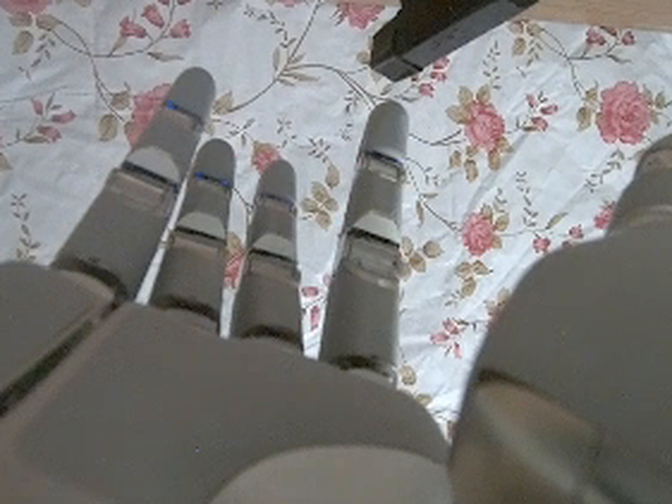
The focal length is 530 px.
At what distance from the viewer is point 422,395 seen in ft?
2.141

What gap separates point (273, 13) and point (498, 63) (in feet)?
0.957

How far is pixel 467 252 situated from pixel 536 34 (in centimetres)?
28.1

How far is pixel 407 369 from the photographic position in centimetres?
64.9

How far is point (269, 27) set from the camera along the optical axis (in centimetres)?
61.3

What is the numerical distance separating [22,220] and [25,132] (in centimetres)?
8.7

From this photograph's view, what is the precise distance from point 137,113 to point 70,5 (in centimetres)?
12.9

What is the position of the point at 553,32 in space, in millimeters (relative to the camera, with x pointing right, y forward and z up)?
(286, 692, 269)

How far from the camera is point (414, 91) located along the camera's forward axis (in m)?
0.655

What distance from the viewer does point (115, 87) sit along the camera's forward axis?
572 millimetres

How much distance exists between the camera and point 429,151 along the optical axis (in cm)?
65.9

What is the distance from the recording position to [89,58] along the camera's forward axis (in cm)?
56.6

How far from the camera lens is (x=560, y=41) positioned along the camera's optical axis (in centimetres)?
69.4

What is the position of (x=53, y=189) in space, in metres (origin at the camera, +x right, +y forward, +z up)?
(-0.301, 0.557, 0.062)

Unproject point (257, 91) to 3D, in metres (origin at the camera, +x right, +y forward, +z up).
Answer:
(-0.093, 0.611, 0.174)

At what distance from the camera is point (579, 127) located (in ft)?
2.298

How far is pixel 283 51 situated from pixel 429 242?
0.277 meters
